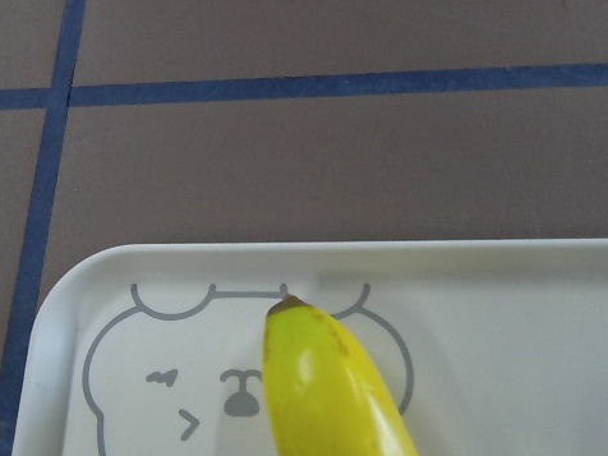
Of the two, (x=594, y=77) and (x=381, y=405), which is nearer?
(x=381, y=405)

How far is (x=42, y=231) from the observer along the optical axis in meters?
0.228

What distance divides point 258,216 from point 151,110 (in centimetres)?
6.6

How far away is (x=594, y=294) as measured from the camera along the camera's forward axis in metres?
0.198

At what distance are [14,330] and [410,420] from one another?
0.478ft

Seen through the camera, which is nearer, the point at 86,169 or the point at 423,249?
the point at 423,249

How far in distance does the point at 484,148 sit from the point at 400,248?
2.09 inches

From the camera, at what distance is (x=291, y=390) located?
16.7 cm

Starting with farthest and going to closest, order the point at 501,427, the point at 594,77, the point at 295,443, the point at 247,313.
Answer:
the point at 594,77 → the point at 247,313 → the point at 501,427 → the point at 295,443

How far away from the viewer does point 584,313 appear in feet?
0.643

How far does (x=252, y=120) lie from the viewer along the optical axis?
0.774 feet

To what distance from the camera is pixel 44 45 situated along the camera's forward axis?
260 millimetres

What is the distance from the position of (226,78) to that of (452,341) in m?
0.136

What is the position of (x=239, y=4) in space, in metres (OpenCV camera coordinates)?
(-0.027, -0.095, 0.256)

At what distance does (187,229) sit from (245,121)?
4.9 centimetres

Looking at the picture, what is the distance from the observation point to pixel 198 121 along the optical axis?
23.8cm

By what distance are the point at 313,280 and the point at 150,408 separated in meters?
0.071

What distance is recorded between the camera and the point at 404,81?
23.5 cm

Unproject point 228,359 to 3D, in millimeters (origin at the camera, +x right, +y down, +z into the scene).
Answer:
(-26, 45, 202)

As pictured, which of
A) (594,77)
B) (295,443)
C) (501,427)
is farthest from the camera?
(594,77)

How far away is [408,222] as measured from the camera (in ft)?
0.706

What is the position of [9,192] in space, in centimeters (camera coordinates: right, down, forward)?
(-11.8, -1.4, 23.6)
